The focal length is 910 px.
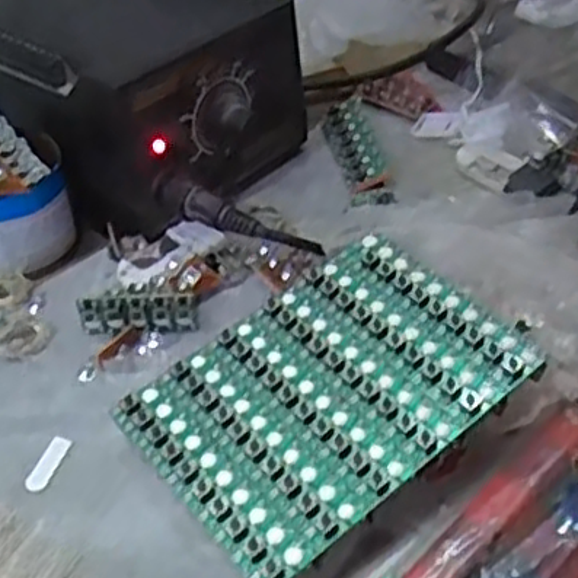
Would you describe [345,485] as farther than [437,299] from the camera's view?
No

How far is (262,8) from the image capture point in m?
0.418

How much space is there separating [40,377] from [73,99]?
12.1cm

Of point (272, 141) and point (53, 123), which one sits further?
point (272, 141)

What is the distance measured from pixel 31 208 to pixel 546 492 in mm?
236

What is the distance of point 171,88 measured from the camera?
0.388m

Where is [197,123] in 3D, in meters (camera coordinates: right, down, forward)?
(-0.042, -0.075, 0.411)

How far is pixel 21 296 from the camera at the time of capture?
0.397 meters

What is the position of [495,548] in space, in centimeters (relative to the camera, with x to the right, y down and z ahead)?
(6.8, 8.5, 30.4)

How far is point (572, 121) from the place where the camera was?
1.556 ft

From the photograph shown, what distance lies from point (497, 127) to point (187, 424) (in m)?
0.235

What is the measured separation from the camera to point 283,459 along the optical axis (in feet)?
1.028

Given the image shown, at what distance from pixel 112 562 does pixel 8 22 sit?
0.250 meters

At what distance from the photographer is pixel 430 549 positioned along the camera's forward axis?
12.15 inches

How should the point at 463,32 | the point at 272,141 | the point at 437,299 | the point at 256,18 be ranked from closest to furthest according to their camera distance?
the point at 437,299 < the point at 256,18 < the point at 272,141 < the point at 463,32

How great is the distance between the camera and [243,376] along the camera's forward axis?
339 mm

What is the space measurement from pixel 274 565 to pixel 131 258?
0.553ft

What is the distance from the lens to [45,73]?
1.313 ft

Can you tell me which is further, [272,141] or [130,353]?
[272,141]

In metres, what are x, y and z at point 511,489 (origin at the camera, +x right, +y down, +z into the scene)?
(0.078, 0.070, 0.322)

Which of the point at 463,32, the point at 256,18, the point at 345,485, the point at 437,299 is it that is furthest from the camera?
the point at 463,32

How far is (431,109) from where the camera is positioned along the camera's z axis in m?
0.493

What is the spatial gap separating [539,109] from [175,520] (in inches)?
11.85
